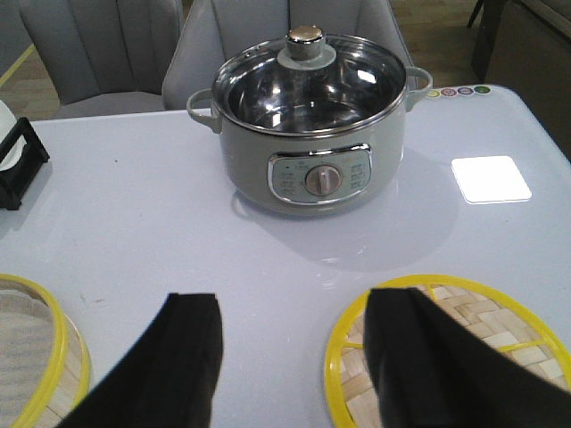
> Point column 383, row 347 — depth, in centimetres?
Close to 9.3 centimetres.
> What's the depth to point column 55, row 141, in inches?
Roughly 29.1 inches from the viewpoint.
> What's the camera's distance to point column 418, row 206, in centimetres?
About 57.1 centimetres from the camera.
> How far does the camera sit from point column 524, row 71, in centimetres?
Depth: 137.8 centimetres.
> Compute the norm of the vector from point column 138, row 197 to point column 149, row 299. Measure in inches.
roughly 7.1 inches
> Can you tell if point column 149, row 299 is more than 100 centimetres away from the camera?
Nope.
